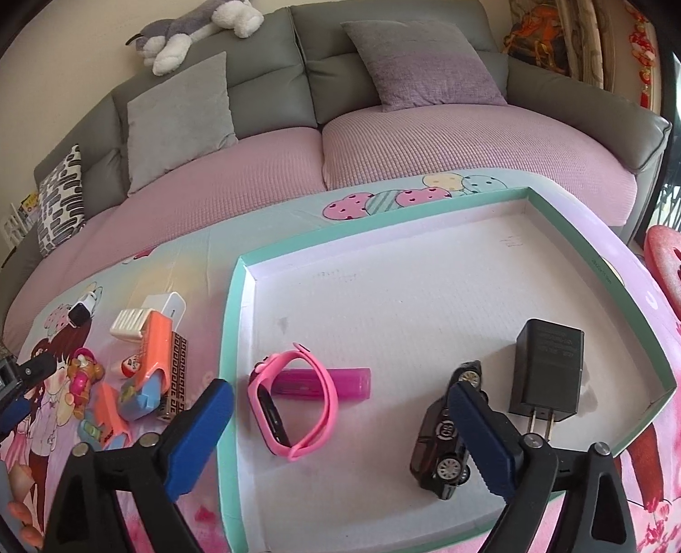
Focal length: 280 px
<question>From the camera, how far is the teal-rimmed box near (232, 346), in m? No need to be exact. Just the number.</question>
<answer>0.18</answer>
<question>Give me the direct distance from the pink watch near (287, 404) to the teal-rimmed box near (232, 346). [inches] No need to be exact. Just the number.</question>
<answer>2</answer>
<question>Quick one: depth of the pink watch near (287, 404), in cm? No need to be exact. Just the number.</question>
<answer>16</answer>
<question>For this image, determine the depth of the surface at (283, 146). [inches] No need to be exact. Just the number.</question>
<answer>24</answer>
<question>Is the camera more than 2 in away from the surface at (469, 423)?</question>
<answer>Yes.</answer>
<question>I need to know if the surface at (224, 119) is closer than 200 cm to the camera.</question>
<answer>Yes.</answer>
